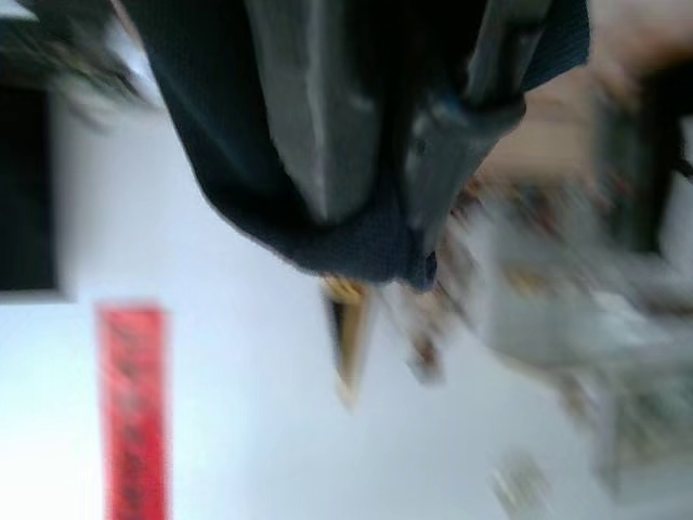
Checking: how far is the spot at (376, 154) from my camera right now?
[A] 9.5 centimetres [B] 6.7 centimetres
[B] 6.7 centimetres
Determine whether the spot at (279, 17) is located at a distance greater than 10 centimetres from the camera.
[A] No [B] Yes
[A] No
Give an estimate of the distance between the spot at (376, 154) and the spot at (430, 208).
1.3 centimetres
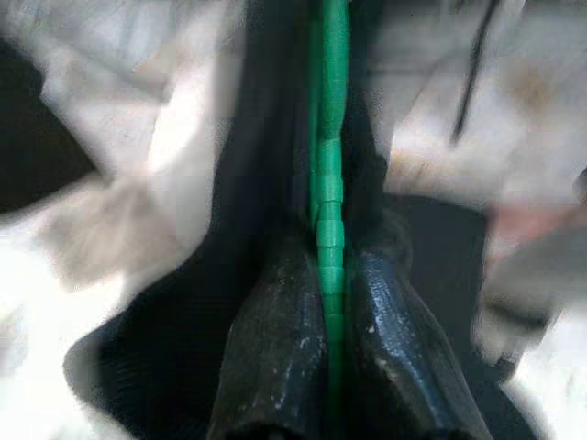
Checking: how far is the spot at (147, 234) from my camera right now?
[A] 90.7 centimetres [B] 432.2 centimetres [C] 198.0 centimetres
[A] 90.7 centimetres
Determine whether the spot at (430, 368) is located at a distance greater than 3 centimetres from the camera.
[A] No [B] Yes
[B] Yes
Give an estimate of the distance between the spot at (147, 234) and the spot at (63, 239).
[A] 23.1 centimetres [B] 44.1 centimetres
[A] 23.1 centimetres
